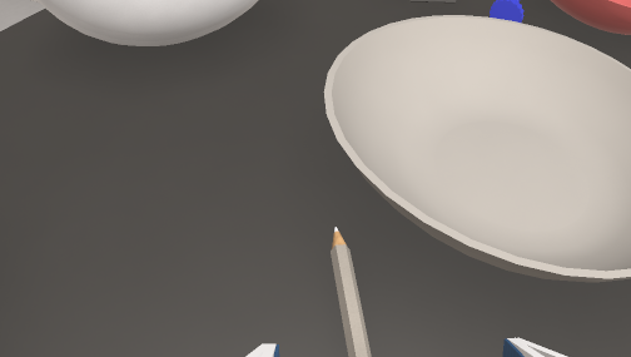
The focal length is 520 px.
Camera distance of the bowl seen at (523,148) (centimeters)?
23.8 cm

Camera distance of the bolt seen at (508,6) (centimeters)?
33.1 cm

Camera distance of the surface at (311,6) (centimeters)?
35.8 cm

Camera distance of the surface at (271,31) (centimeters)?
32.6 cm

